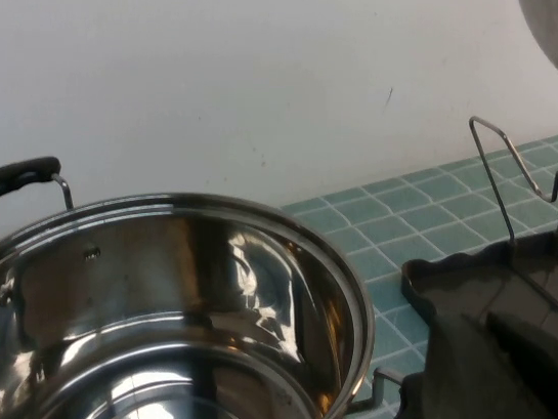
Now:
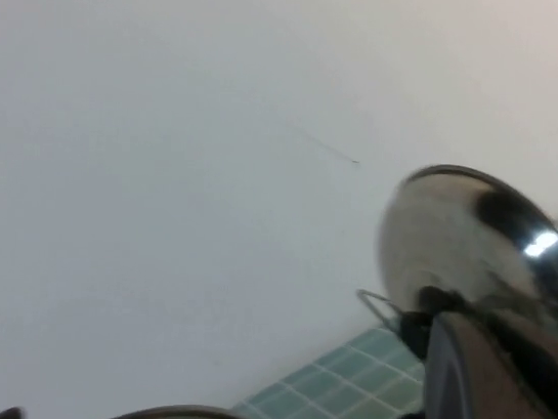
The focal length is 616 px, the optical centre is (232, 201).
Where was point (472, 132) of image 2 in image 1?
out of view
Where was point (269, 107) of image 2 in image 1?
out of view
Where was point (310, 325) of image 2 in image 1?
[367, 149]
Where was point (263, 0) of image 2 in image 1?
out of view
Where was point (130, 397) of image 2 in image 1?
[168, 177]
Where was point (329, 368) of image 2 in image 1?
[376, 196]
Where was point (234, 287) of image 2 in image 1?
[302, 89]
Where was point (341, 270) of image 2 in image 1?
[418, 98]
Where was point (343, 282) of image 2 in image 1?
[416, 111]
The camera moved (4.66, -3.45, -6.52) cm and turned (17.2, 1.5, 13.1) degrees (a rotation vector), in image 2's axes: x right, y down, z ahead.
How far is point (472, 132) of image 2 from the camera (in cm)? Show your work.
Match in image 1: out of view, so can't triangulate
Depth ≈ 85.6 cm
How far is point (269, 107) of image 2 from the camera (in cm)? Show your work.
Match in image 1: out of view, so can't triangulate
Depth ≈ 70.4 cm
